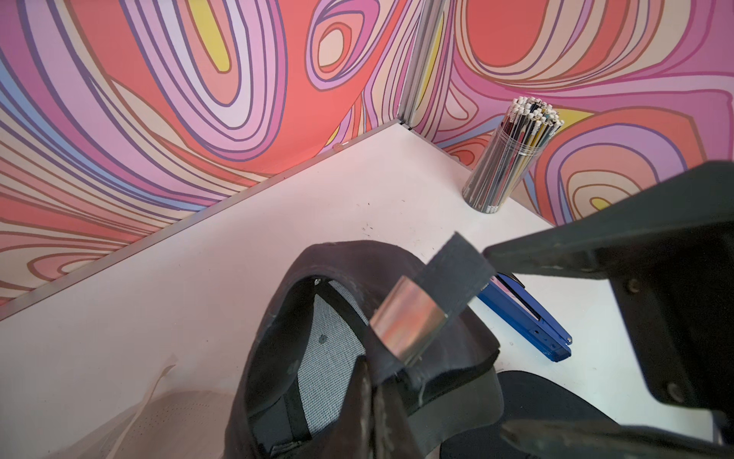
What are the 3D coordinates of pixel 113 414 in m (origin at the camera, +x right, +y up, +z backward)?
(-0.259, -0.179, -0.260)

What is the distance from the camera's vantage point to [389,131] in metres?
0.659

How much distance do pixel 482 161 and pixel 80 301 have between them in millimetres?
629

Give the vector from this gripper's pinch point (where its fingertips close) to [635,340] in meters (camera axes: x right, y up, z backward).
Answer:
(0.130, -0.002, -0.029)

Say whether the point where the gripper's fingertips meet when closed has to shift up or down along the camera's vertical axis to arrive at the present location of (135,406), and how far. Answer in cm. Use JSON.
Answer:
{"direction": "down", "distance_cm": 12.6}

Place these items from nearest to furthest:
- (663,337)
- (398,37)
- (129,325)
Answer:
(663,337) < (129,325) < (398,37)

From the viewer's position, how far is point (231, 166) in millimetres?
446

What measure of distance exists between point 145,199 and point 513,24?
69.4cm

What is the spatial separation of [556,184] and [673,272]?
53.9 cm

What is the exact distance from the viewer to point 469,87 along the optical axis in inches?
23.44

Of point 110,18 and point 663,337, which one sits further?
point 110,18

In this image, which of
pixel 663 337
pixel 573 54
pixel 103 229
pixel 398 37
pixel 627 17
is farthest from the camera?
pixel 398 37

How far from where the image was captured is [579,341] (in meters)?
0.387

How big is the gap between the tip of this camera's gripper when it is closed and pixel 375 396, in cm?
2.2

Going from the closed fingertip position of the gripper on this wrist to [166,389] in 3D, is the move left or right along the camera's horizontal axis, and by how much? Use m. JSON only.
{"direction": "left", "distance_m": 0.220}

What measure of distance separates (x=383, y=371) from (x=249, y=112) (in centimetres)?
44.4

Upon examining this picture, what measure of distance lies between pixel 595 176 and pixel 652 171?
0.248 feet

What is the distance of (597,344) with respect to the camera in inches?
15.26

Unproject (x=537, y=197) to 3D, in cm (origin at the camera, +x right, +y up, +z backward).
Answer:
(39.7, 6.2, -60.3)

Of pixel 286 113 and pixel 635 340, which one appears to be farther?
pixel 286 113

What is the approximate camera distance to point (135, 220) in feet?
1.247

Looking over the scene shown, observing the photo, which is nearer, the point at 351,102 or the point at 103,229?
the point at 103,229

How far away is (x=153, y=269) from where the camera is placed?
1.162ft

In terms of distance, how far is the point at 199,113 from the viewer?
365 mm

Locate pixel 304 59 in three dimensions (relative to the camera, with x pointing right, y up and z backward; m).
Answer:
(-0.109, 0.263, -0.434)

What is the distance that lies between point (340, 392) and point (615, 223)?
0.166 meters

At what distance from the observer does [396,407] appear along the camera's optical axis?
0.069m
